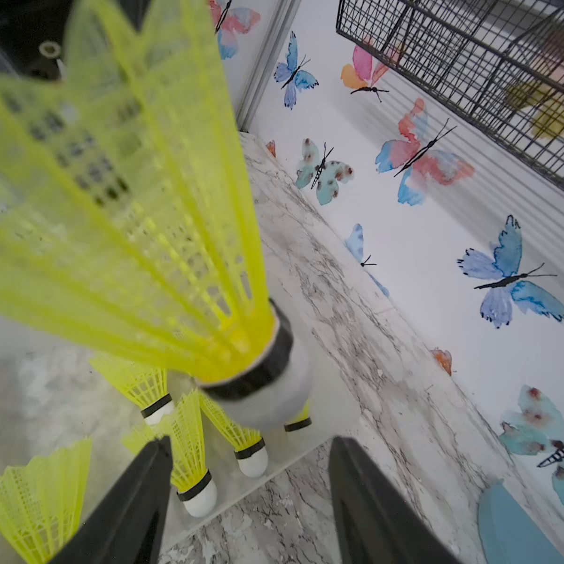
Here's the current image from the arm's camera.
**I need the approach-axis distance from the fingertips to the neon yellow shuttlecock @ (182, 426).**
9.5 centimeters

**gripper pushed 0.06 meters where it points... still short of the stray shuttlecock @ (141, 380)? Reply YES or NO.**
YES

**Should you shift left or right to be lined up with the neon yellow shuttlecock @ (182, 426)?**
Left

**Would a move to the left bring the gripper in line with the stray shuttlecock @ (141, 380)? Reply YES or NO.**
YES

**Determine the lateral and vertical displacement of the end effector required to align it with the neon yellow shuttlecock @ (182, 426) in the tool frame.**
4.4 centimeters to the left, 9.9 centimeters down

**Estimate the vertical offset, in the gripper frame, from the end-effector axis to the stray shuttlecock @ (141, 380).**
8.5 centimeters down

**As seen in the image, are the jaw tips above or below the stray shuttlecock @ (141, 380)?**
Below

